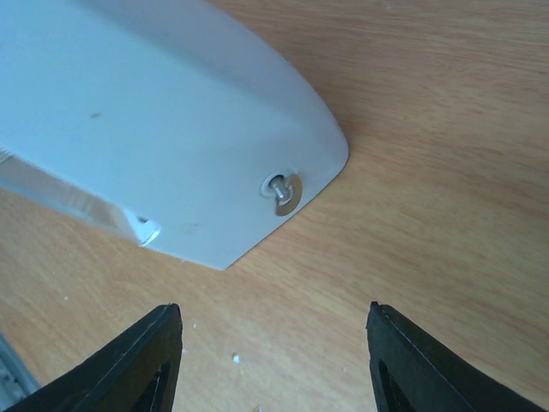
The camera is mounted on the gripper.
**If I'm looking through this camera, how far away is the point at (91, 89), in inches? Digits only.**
3

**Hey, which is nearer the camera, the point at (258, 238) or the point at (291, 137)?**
point at (291, 137)

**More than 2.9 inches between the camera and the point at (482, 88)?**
yes

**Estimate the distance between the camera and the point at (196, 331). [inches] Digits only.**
8

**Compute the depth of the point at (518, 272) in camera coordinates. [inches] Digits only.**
5

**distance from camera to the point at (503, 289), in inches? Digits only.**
6

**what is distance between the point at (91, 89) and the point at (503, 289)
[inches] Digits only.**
7

